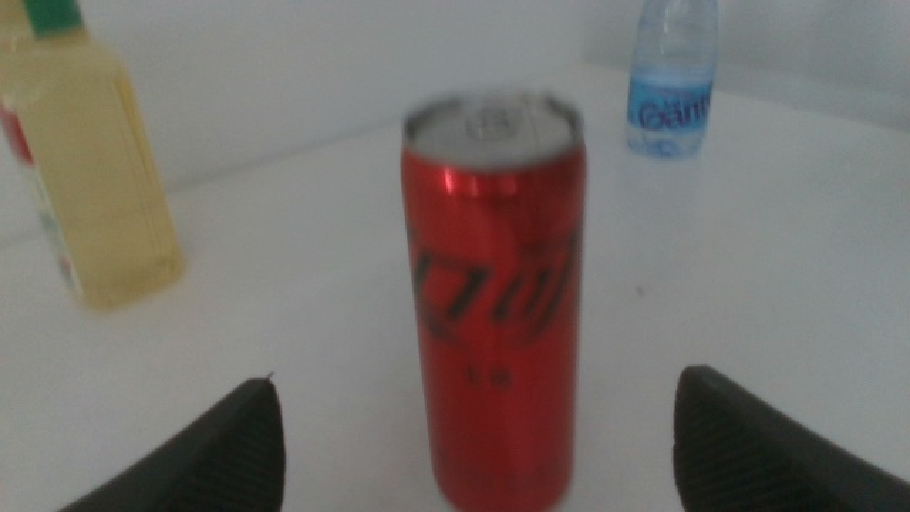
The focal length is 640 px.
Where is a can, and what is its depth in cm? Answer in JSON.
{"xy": [494, 299], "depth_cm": 18.7}
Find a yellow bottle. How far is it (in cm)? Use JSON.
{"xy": [93, 171], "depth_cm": 33.3}
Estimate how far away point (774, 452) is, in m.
0.086
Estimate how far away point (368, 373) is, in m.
0.326
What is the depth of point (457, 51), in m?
0.664
